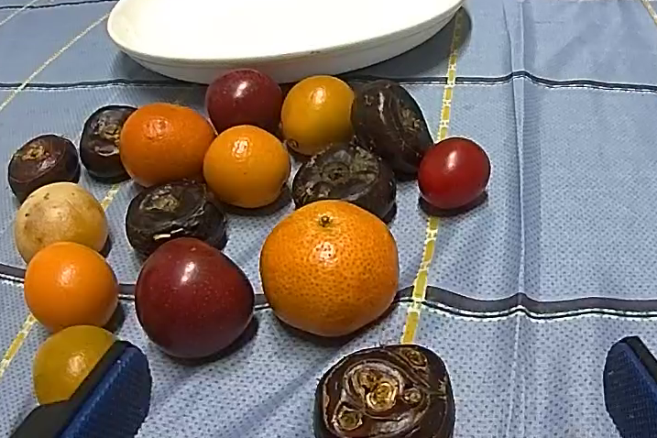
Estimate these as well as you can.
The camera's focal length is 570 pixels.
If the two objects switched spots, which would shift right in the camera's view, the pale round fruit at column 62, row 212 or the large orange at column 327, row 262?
The pale round fruit
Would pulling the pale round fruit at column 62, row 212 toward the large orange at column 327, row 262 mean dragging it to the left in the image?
No
